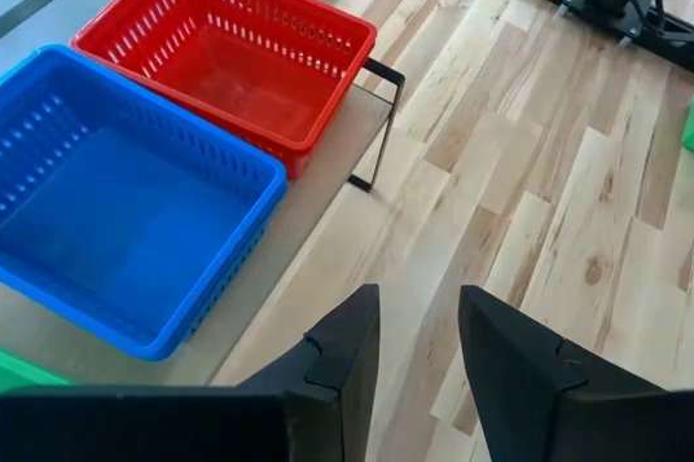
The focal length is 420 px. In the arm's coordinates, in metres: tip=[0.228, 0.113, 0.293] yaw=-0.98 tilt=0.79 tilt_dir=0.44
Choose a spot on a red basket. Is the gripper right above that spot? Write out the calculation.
Red basket: pixel (254, 58)
Spot straight below the gripper: (350, 391)
Error right in the picture ≈ -0.095 m
Error up in the picture ≈ 0.229 m
Picture right, in the arm's axes = (cos(yaw), sin(yaw)) = (cos(-0.98), sin(-0.98)) = (0.557, -0.830)
Picture up, in the arm's axes = (-sin(yaw), cos(yaw)) = (0.830, 0.557)
Move = error right · picture right + error up · picture up = -0.095 · (0.557, -0.830) + 0.229 · (0.830, 0.557) = (0.137, 0.206) m
Goal = tip + move = (0.228, 0.113) + (0.137, 0.206) = (0.365, 0.319) m
Distance to move = √(0.137² + 0.206²) = 0.247 m
Lined up (within 0.02 m)? 0.247 ≥ 0.02, so no
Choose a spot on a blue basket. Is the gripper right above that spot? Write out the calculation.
Blue basket: pixel (124, 197)
Spot straight below the gripper: (350, 391)
Error right in the picture ≈ -0.155 m
Error up in the picture ≈ 0.098 m
Picture right, in the arm's axes = (cos(yaw), sin(yaw)) = (cos(-0.98), sin(-0.98)) = (0.557, -0.830)
Picture up, in the arm's axes = (-sin(yaw), cos(yaw)) = (0.830, 0.557)
Move = error right · picture right + error up · picture up = -0.155 · (0.557, -0.830) + 0.098 · (0.830, 0.557) = (-0.005, 0.183) m
Goal = tip + move = (0.228, 0.113) + (-0.005, 0.183) = (0.223, 0.296) m
Distance to move = √((-0.005)² + 0.183²) = 0.183 m
Lined up (within 0.02 m)? 0.183 ≥ 0.02, so no
